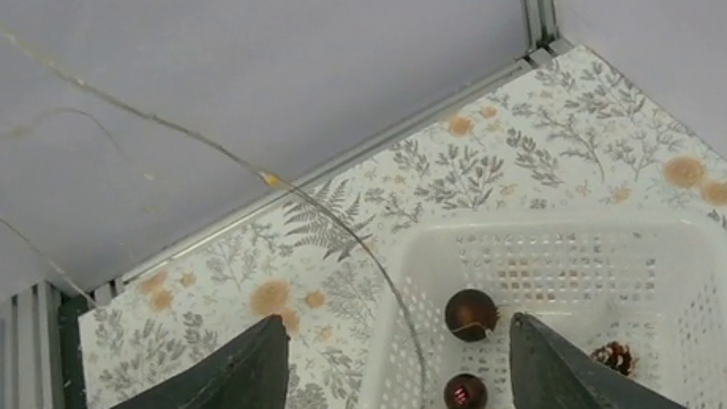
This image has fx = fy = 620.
- In photo terms, if a rope tied to the white basket at column 647, row 281 is pulled rightwards, does the white basket at column 647, row 281 move toward the centre or away from the centre?
- away from the centre
- If the image is split into two equal columns numbered 0 and 1 from the right, which holds the white basket at column 647, row 281, column 0 or column 1?
- column 0
